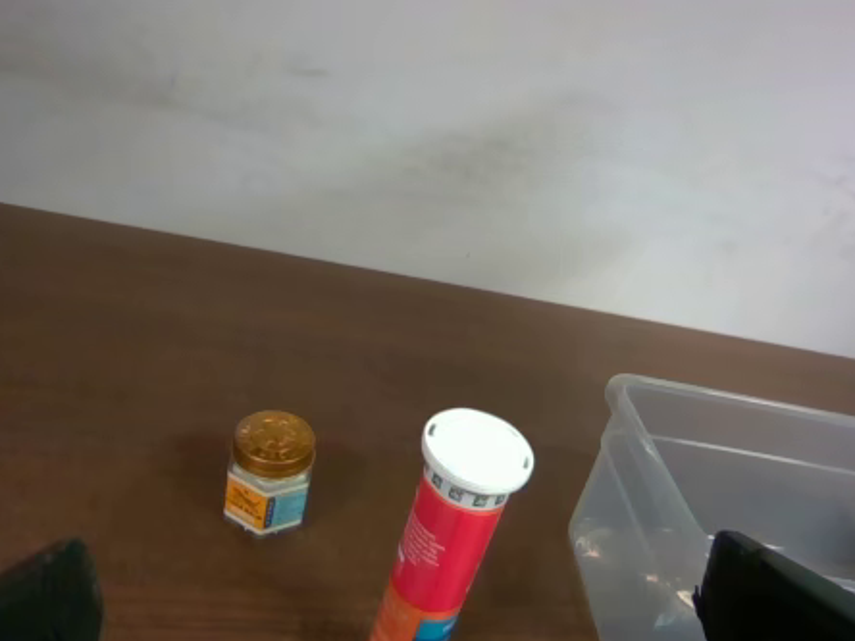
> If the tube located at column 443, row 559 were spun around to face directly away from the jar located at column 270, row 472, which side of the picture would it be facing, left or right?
right
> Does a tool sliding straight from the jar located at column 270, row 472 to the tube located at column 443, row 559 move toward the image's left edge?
no
